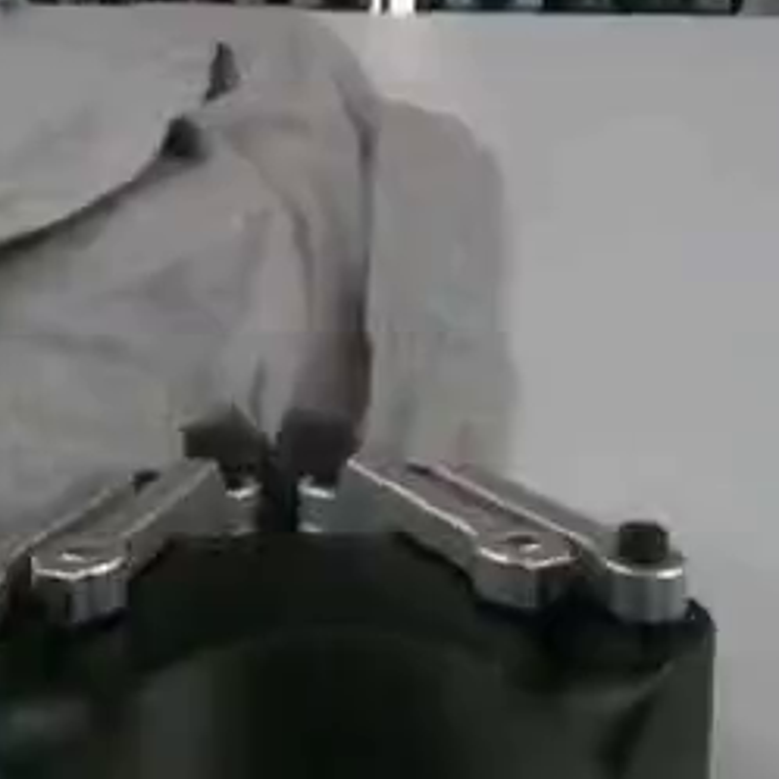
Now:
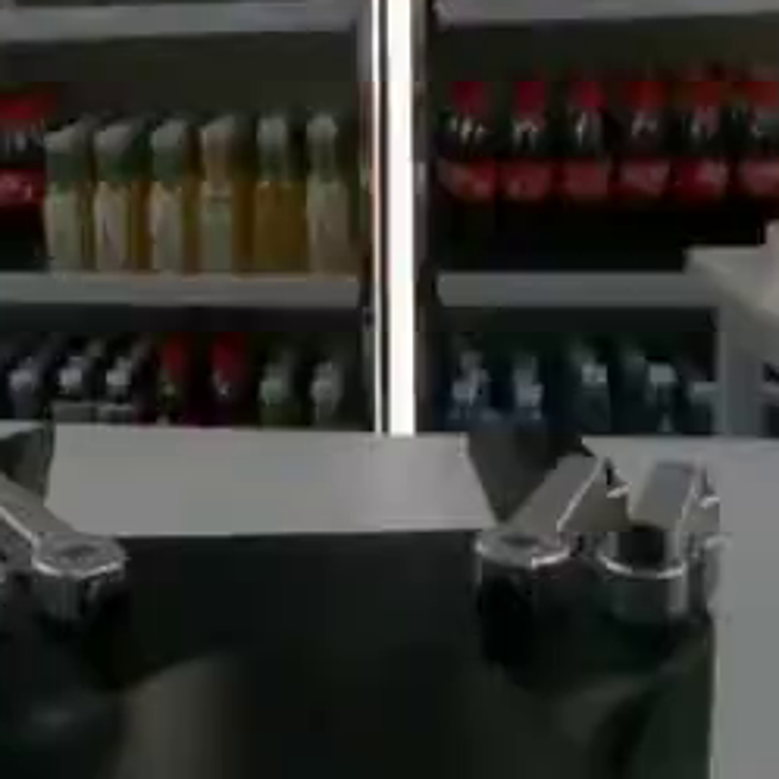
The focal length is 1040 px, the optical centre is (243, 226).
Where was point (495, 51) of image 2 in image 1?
out of view
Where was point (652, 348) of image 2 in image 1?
out of view
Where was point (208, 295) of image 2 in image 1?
out of view
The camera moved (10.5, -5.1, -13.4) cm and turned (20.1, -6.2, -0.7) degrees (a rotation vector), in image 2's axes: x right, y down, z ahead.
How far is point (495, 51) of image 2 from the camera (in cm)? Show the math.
In image 1: out of view, so can't triangulate
Depth ≈ 156.0 cm
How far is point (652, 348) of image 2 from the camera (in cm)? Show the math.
In image 1: out of view, so can't triangulate
Depth ≈ 143.0 cm
